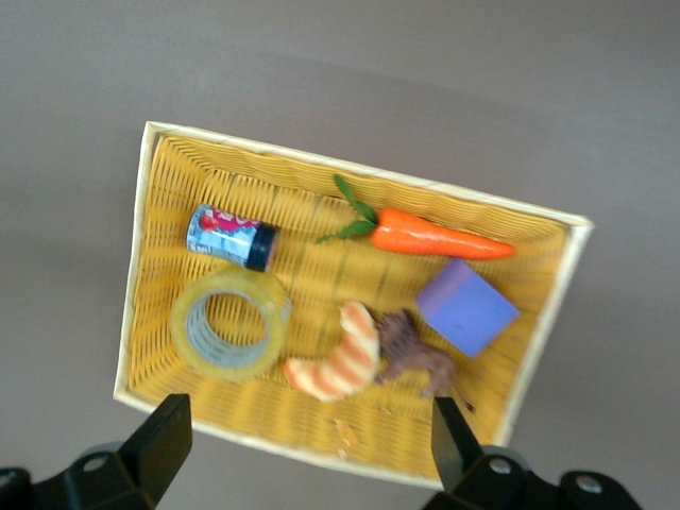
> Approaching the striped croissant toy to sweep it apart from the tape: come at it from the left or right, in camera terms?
left
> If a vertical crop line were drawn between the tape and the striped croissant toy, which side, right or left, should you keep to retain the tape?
left
